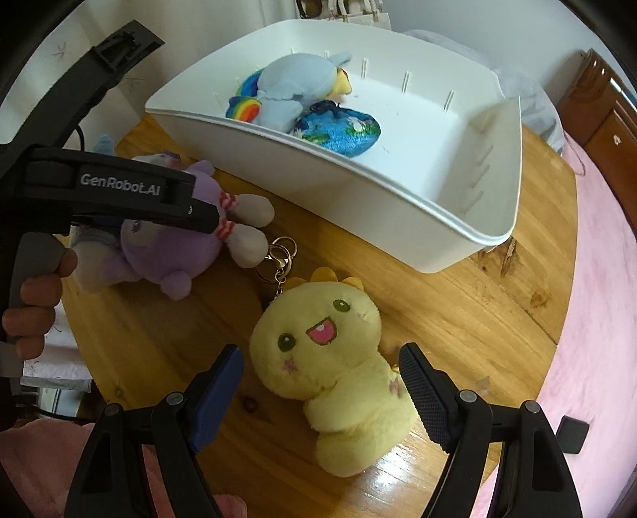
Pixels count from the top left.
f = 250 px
the blue rainbow plush located at <295, 84>–the yellow plush located at <331, 359> distance - 227 mm.
the white bin located at <438, 207> z-depth - 98 mm.
camera-to-blue pouch located at <339, 132> distance - 178 mm.
3D distance between the blue pouch located at <339, 132> and the white bin located at <438, 207> - 127 mm.
the purple plush located at <167, 255> rearward offset from the yellow plush located at <331, 359> - 26 mm.
farther one between point <509, 388> and the blue rainbow plush located at <295, 84> - The blue rainbow plush located at <295, 84>.
point <464, 378> camera depth - 151 mm.
point <253, 147> camera depth - 137 mm.
